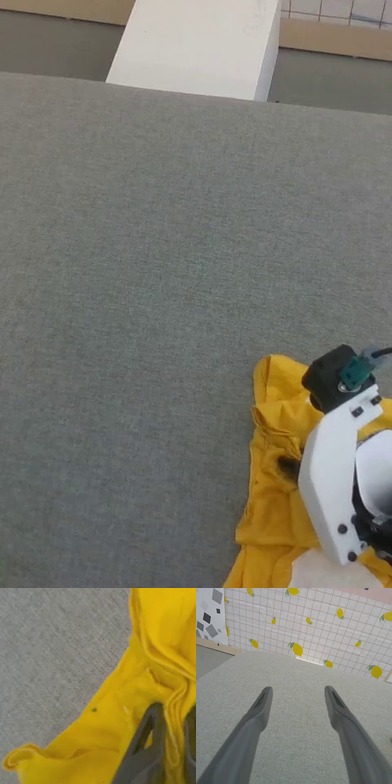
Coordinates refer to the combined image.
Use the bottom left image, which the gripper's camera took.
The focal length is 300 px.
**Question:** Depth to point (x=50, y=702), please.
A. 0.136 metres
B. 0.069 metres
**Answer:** A.

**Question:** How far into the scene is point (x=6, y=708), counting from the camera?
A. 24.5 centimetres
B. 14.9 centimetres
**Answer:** B.

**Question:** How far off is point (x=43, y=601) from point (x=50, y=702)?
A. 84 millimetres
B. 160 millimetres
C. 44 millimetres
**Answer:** C.

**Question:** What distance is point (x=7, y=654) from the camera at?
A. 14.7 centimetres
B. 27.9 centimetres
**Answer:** A.

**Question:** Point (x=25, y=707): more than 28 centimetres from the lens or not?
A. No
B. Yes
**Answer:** A.

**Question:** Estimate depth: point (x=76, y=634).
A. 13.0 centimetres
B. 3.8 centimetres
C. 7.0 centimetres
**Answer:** A.

